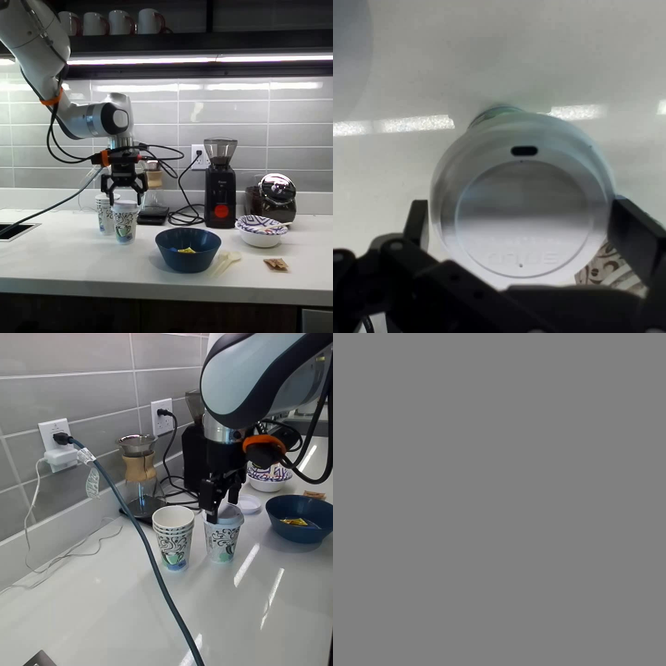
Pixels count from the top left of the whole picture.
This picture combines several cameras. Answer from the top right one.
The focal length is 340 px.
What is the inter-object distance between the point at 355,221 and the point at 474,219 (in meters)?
0.184

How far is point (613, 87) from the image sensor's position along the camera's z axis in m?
0.266

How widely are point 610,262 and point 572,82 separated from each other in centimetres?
13.2

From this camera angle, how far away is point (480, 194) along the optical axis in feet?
0.486

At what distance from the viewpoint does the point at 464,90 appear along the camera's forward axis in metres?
0.257

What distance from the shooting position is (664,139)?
11.20 inches

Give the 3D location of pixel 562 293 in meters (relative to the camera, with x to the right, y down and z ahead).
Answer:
(0.017, 0.036, 0.098)

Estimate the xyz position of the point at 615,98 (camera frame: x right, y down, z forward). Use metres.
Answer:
(0.087, -0.051, 0.269)

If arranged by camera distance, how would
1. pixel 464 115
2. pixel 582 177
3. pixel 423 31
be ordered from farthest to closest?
1. pixel 464 115
2. pixel 423 31
3. pixel 582 177

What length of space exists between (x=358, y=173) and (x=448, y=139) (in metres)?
0.082

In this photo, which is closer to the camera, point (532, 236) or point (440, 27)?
point (532, 236)

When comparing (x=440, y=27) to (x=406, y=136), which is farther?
(x=406, y=136)

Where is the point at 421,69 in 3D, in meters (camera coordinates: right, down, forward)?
(-0.058, -0.073, 0.249)

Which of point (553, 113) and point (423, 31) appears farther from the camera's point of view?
point (553, 113)

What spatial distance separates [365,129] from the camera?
261mm

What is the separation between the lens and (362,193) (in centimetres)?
28.1

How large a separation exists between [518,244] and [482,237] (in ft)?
0.055

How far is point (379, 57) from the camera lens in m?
0.243

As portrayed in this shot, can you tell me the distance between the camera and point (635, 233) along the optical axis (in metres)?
0.145

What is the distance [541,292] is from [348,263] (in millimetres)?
59

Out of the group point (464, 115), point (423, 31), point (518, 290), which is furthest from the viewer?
point (464, 115)

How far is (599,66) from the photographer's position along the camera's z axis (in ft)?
0.850

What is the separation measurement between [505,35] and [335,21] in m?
0.123
